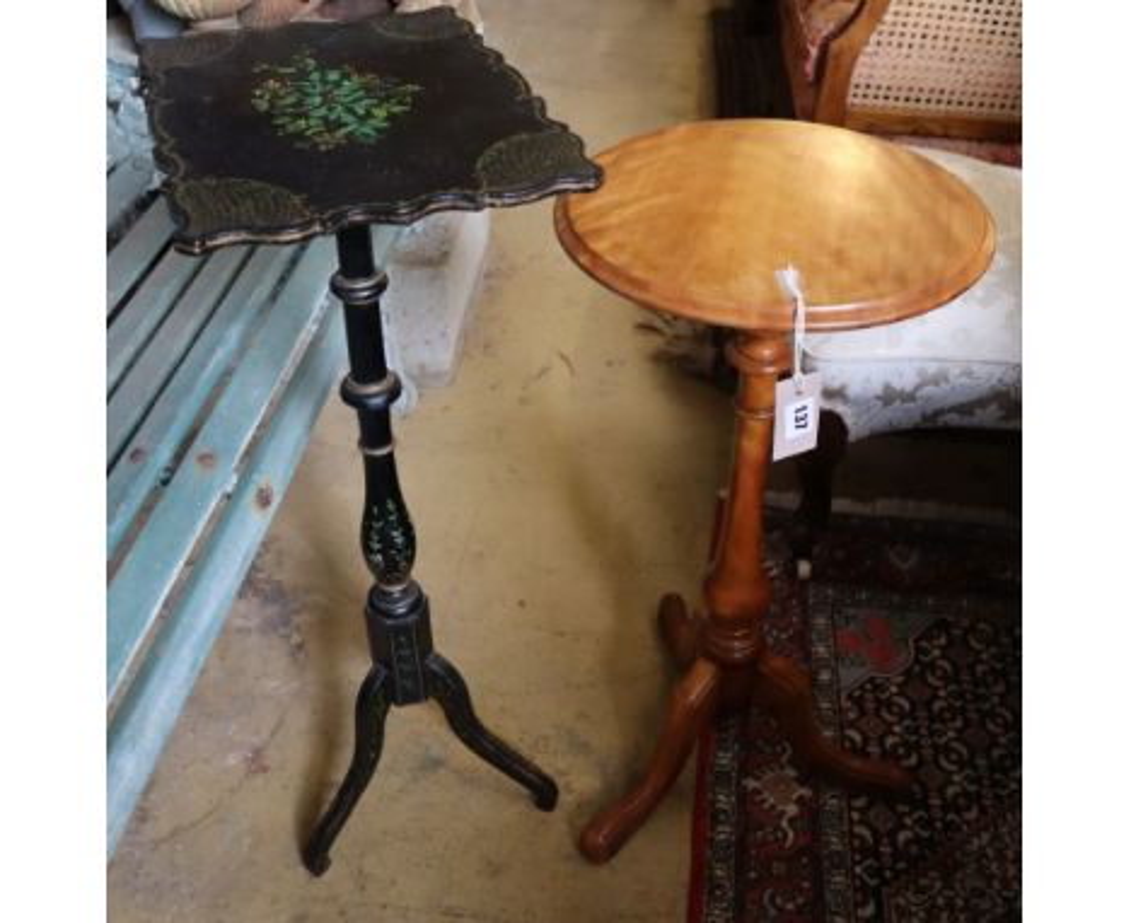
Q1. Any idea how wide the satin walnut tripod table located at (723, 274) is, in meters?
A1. About 0.38m

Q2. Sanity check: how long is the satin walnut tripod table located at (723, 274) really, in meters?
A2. About 0.72m

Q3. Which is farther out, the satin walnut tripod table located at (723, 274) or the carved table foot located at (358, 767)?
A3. The carved table foot

